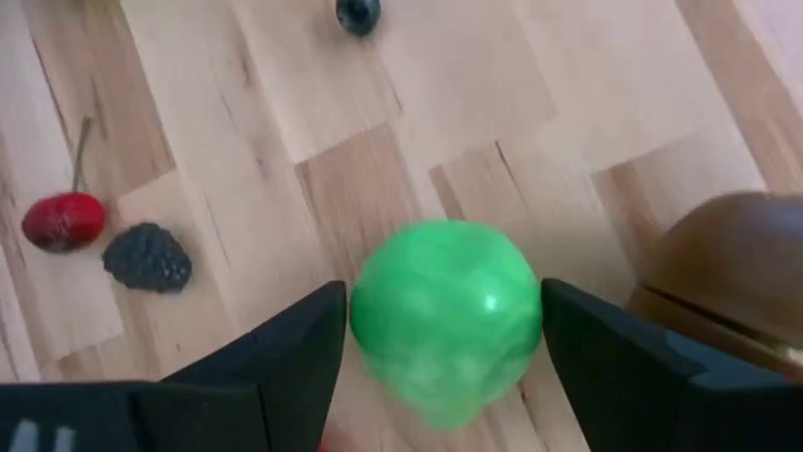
Is the bright green toy ball at a smaller or larger distance from the camera than the cherry? Say closer or farther.
Answer: closer
Suppose the gripper slides to the right. Is it moving away from the cherry? Write 1 for yes and 0 for no.
Answer: 1
Toward which side of the frame must the cherry be moved to get to the bright green toy ball? Say left or right.
Answer: right
I need the image direction: is the bright green toy ball up or down from the cherry in this shot?
Answer: down
